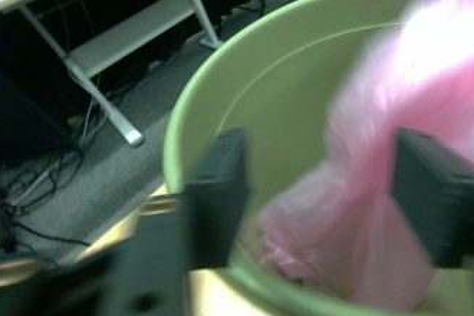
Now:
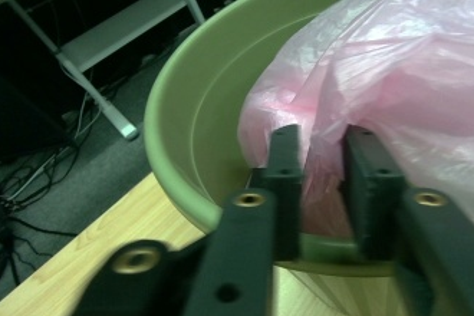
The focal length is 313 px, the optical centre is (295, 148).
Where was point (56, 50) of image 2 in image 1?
[65, 56]
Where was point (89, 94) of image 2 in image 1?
[96, 99]
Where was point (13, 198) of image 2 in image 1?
[17, 204]
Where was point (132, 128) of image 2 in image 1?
[138, 134]
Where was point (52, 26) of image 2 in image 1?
[61, 32]
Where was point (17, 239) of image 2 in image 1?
[20, 244]
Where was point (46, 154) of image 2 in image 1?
[51, 159]
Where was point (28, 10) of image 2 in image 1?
[38, 16]
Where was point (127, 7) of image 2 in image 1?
[135, 14]
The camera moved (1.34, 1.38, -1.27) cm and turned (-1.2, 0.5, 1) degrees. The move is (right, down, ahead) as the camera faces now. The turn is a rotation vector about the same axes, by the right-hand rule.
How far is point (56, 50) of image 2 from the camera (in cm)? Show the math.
Match in image 1: (65, 56)
Lens distortion: small
Without the rotation = (65, 56) rotated by (1.2, -0.5, -1) degrees = (58, 52)
Shift in x = 58 - 56 = 2 px, too small to triangulate
Depth: about 144.8 cm
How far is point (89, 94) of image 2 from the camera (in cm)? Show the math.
Match in image 1: (96, 99)
Lens distortion: small
Without the rotation = (96, 99) rotated by (1.2, -0.5, -1) degrees = (91, 96)
Shift in x = 91 - 89 = 2 px, too small to triangulate
Depth: about 164.6 cm
